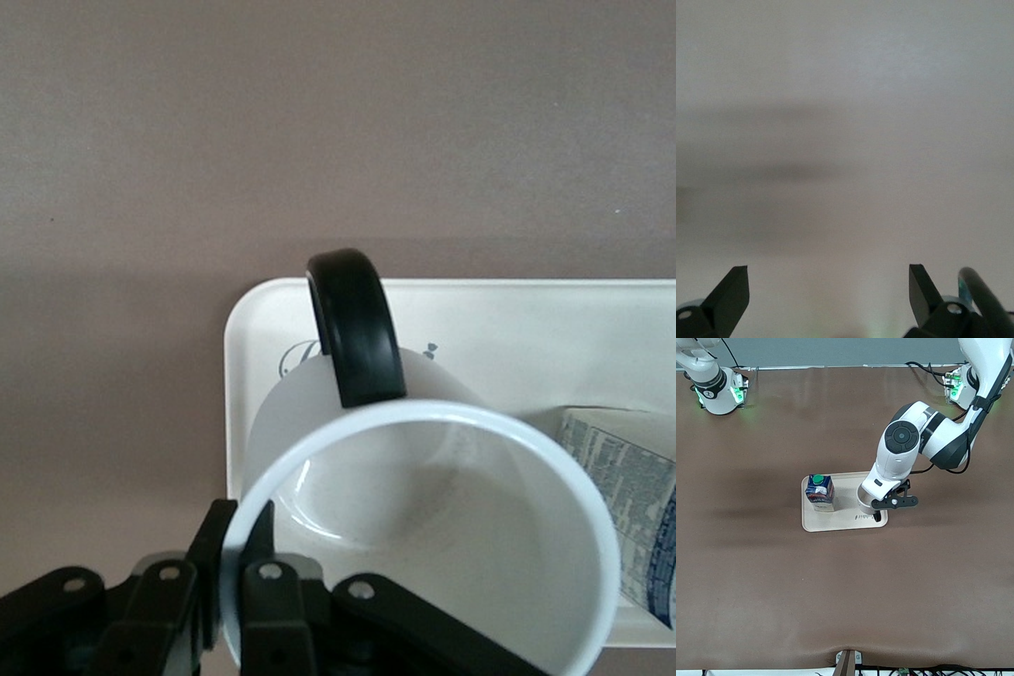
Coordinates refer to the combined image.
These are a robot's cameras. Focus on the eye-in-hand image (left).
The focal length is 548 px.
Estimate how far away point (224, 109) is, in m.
0.281
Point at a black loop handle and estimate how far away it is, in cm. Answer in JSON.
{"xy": [354, 329], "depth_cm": 12.7}
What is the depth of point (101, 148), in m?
0.286
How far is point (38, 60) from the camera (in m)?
0.278
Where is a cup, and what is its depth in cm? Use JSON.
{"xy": [424, 551], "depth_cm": 19.7}
